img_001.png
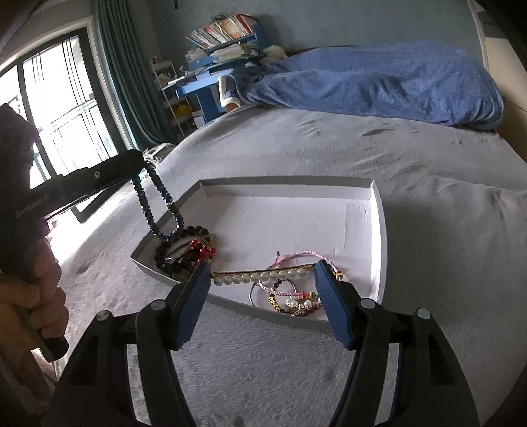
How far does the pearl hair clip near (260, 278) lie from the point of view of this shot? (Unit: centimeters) 11.9 cm.
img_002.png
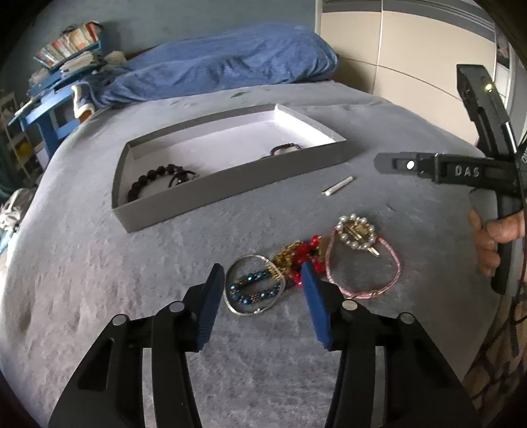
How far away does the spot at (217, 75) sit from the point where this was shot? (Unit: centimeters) 76.3 cm.
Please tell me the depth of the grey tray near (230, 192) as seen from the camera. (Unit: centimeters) 21.0 cm.
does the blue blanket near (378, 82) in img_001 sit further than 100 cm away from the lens No.
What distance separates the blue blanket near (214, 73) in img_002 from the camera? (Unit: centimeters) 75.3 cm.
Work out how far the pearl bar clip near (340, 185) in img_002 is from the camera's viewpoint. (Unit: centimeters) 22.5 cm.
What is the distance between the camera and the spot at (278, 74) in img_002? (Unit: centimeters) 80.9 cm.
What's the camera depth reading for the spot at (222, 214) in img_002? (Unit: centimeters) 19.7 cm.
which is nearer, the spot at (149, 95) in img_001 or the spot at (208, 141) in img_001 The spot at (208, 141) in img_001.
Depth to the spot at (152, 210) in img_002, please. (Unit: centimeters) 17.5 cm.
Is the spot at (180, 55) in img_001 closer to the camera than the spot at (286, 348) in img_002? No.
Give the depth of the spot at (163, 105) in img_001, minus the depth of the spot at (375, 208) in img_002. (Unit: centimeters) 150.9 cm.
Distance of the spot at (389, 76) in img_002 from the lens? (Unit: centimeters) 97.8 cm.
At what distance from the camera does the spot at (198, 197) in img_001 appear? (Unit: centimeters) 35.2 cm.
